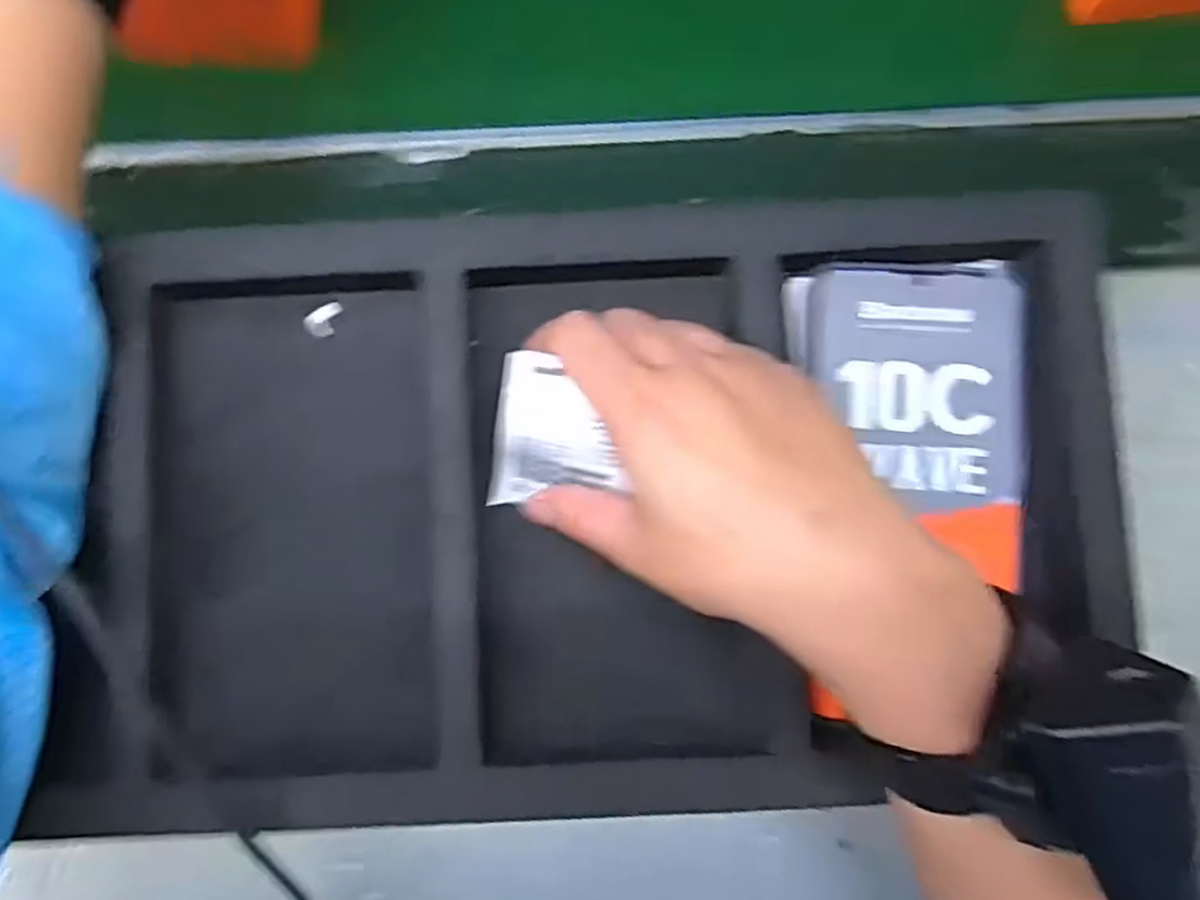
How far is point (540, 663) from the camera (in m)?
0.29
